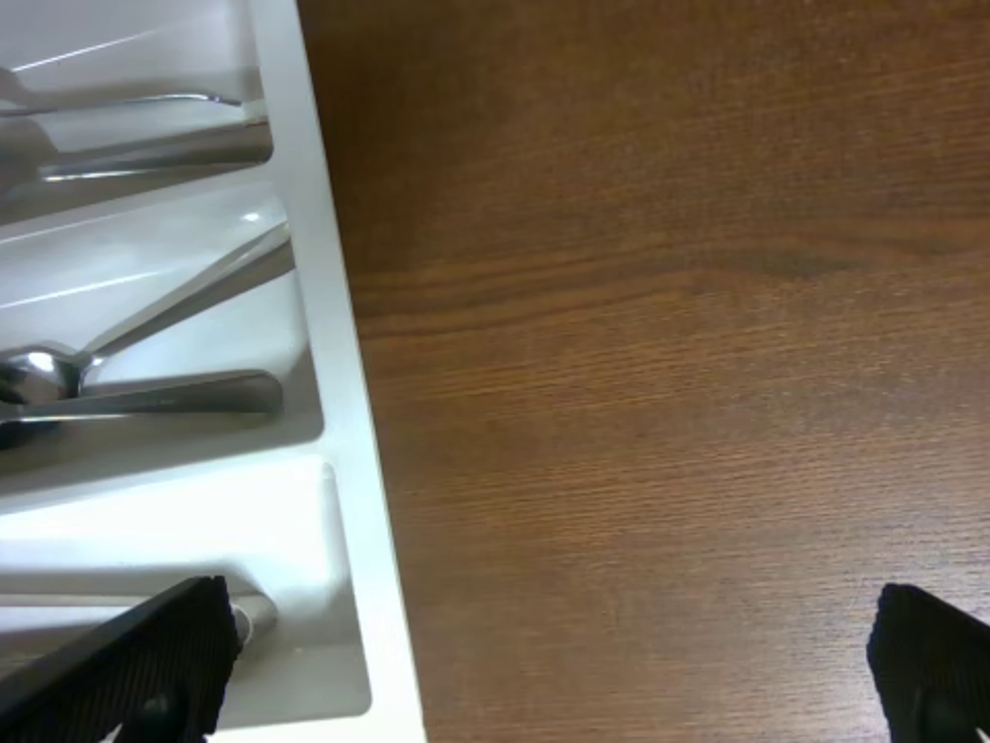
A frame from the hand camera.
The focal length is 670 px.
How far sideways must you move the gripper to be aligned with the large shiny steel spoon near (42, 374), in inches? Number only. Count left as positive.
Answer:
9.3
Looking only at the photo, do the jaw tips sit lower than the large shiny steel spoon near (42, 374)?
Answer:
yes
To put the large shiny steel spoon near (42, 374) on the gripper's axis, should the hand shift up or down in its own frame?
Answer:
down
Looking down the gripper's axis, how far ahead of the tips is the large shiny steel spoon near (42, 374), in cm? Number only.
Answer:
20.7
